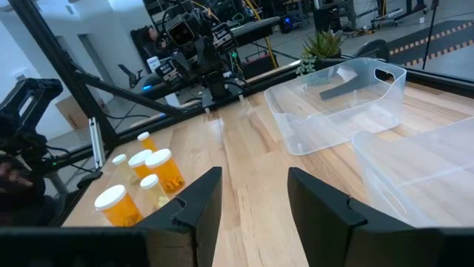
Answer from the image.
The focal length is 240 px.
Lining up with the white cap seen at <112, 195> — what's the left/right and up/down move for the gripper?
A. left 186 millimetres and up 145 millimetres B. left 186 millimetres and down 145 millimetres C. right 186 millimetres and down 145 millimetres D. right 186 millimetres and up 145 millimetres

B

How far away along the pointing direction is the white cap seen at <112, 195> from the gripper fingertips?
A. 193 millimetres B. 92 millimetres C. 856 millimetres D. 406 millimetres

A

